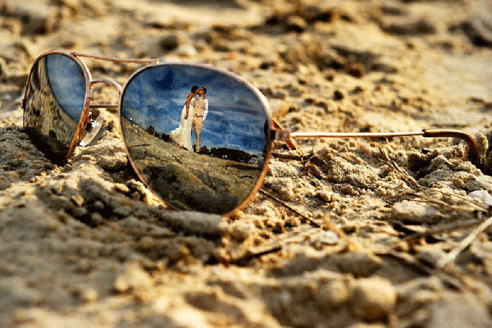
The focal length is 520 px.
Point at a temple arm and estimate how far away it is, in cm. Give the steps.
Pixel: (424, 134)
Edge pixels: (273, 130), (475, 142)
Span in pixels = √((475 - 273)² + (142 - 130)²) = 202 px
Real span ≈ 9.0 cm
Depth = focal length · real span / span in pixels = 520 · 9.0 / 202 = 23.2 cm
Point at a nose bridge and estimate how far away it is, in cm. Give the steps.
Pixel: (105, 82)
Edge pixels: (88, 91), (121, 92)
Span in pixels = √((121 - 88)² + (92 - 91)²) = 33 px
Real span ≈ 1.4 cm
Depth = focal length · real span / span in pixels = 520 · 1.4 / 33 = 22.1 cm
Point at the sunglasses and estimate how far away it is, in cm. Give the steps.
Pixel: (175, 126)
Edge pixels: (21, 103), (477, 162)
Span in pixels = √((477 - 21)² + (162 - 103)²) = 460 px
Real span ≈ 17.4 cm
Depth = focal length · real span / span in pixels = 520 · 17.4 / 460 = 19.7 cm
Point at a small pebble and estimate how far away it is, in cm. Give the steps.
Pixel: (372, 298)
Edge pixels: (352, 302), (395, 293)
Span in pixels = √((395 - 352)² + (302 - 293)²) = 44 px
Real span ≈ 1.3 cm
Depth = focal length · real span / span in pixels = 520 · 1.3 / 44 = 15.4 cm
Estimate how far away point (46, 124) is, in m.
0.227
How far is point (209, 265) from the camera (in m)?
0.165
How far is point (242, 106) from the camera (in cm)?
18.8
